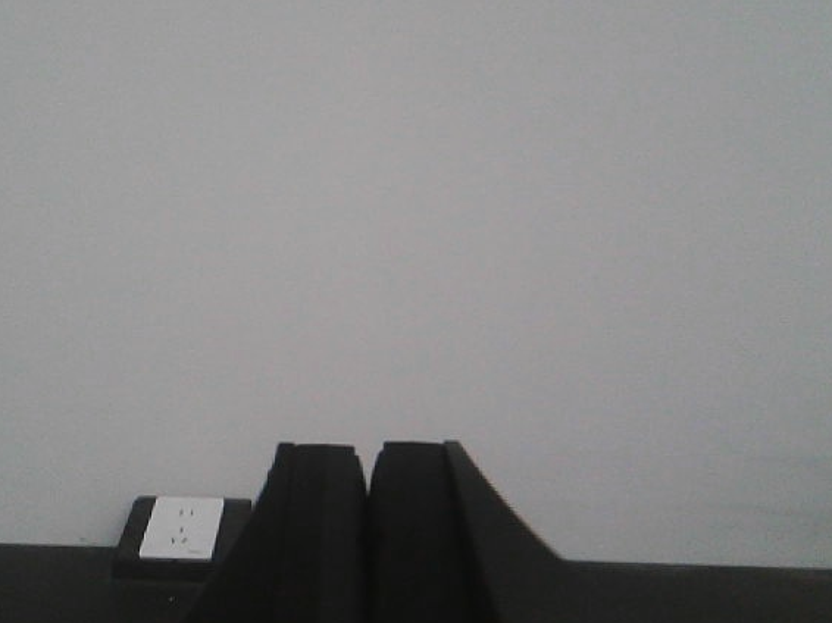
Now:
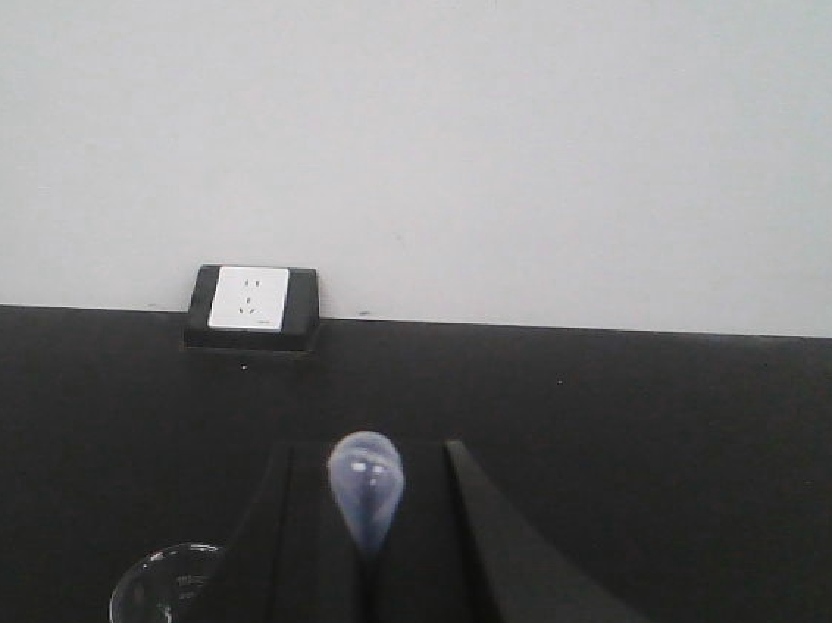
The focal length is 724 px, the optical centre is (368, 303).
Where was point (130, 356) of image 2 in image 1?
[55, 589]
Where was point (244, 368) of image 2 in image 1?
[172, 600]
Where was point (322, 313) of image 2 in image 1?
hidden
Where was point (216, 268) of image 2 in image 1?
[152, 498]
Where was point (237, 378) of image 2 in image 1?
[163, 608]
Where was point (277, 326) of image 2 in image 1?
[207, 556]
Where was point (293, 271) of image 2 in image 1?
[228, 500]
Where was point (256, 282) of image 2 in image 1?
[191, 512]
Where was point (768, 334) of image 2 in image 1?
[673, 560]
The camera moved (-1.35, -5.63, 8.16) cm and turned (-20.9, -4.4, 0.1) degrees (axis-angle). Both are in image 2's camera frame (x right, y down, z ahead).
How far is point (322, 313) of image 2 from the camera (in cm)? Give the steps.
Match in image 1: hidden, so can't triangulate
Depth ≈ 91.2 cm
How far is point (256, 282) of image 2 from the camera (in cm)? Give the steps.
Match in image 1: (191, 512)
Lens distortion: small
Corrected for the turn = (191, 512) rotated by (20.9, 4.4, -0.1) degrees = (255, 241)
Disparity in y = 241 - 282 = -41 px
Pixels from centre = 241 - 303 = -62 px
Depth = (focal length × move down - pixels from centre × move ahead) / disparity = (724 × (-5.63) - (-62) × 8.16) / (-41) = (-4076.12 - (-505.92)) / (-41) = -3570.2 / (-41) = 87.1 cm
